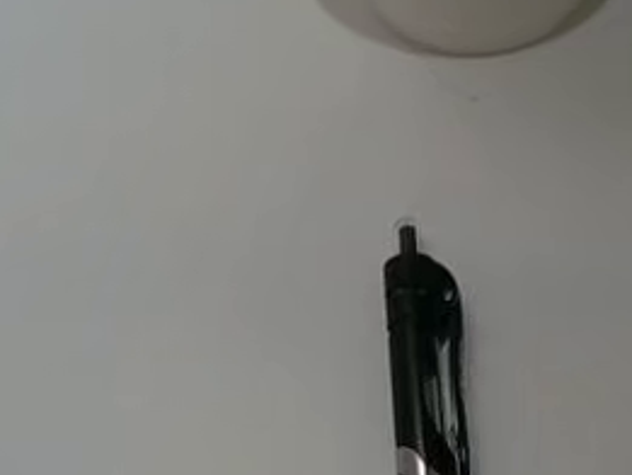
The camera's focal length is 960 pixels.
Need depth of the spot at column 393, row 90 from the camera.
~24.3 centimeters
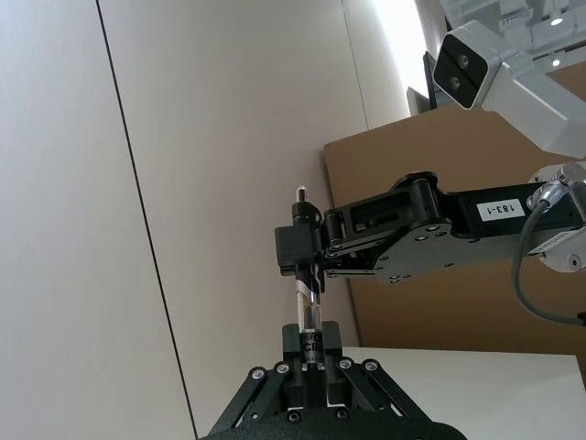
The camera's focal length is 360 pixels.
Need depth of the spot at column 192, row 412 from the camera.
~56.2 centimeters
